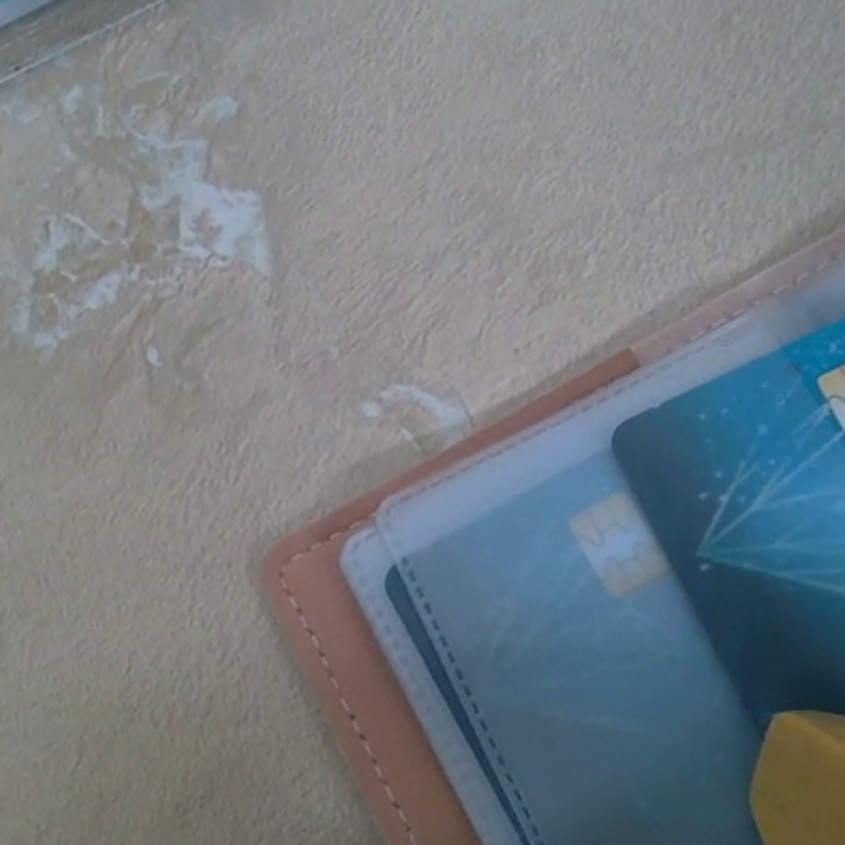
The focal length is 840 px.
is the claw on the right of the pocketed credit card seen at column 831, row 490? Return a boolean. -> False
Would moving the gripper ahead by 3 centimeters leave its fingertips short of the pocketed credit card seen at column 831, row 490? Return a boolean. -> False
